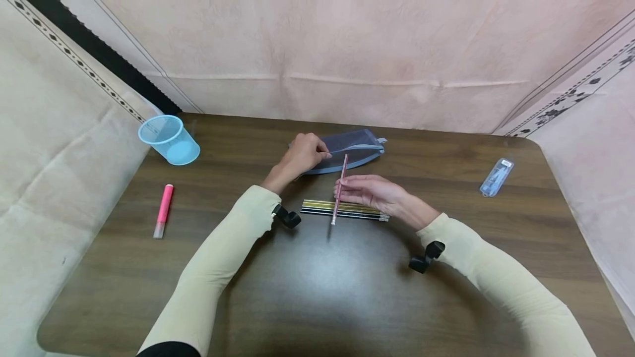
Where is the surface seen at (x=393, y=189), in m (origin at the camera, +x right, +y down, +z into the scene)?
(0.131, 0.020, 0.412)

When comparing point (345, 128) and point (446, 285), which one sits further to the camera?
point (345, 128)

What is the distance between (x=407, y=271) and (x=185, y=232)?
45.7 centimetres

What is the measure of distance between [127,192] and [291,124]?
0.43 meters

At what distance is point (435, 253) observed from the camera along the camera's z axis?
0.38 meters

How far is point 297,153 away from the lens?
1.447 feet

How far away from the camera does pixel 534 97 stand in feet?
1.72

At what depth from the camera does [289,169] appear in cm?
42.3

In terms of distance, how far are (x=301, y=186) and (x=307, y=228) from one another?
0.11 m

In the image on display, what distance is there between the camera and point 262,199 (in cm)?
39.4

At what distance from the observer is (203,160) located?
587 mm

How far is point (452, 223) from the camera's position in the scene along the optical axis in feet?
1.23

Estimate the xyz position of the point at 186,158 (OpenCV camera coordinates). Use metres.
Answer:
(-0.332, -0.056, 0.586)

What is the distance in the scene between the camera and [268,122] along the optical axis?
66.1 centimetres

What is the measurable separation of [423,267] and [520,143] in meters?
0.52

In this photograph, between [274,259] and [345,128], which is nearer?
[274,259]

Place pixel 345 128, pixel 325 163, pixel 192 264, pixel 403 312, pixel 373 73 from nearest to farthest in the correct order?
pixel 192 264, pixel 403 312, pixel 373 73, pixel 325 163, pixel 345 128

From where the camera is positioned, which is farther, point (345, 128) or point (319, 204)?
point (345, 128)

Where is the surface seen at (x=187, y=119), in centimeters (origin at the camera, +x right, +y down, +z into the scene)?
(-37.4, -18.8, 66.8)

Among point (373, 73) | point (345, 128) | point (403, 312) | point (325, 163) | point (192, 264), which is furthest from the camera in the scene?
point (345, 128)

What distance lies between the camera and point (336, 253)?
46.5 centimetres

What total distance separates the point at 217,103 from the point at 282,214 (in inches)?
15.82

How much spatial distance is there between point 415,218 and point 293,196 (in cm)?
25.8
